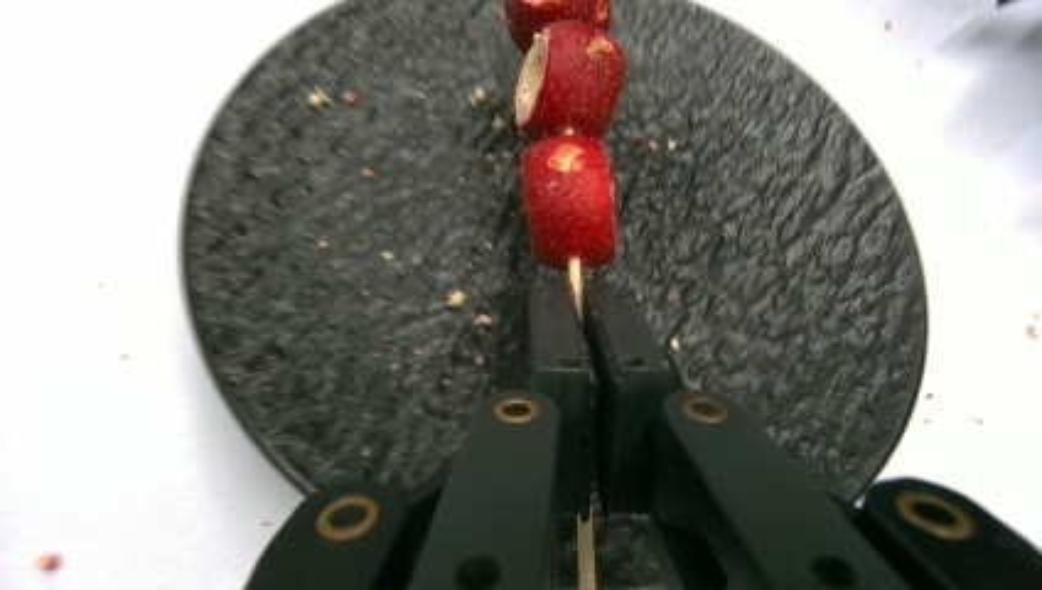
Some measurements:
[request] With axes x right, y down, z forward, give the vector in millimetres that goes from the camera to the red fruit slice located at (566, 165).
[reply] [9, -25, 105]
